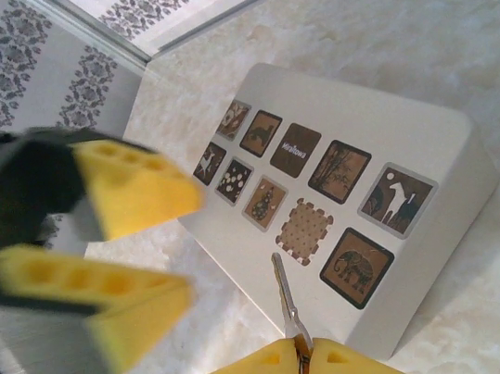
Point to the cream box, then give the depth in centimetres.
(436, 144), 21cm
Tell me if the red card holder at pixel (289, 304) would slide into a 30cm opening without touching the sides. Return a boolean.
not in frame
